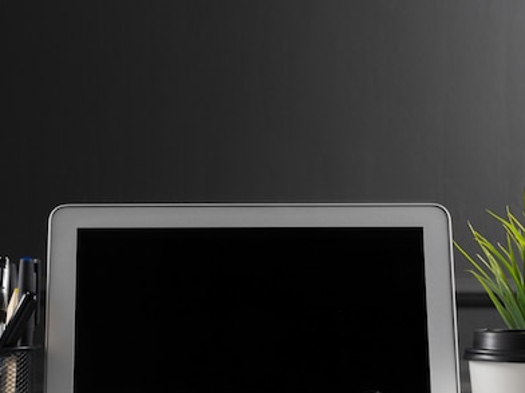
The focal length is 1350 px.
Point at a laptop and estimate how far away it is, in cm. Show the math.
Position in the image: (241, 352)
Edges: (48, 372), (454, 332)
Apparent size = √((454 - 48)² + (372 - 332)²) = 408 px
Physical size ≈ 32.4 cm
Depth = focal length · physical size / apparent size = 1350 · 32.4 / 408 = 107.2 cm
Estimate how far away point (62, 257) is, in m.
1.082
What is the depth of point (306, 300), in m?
1.080
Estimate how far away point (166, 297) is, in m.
1.079
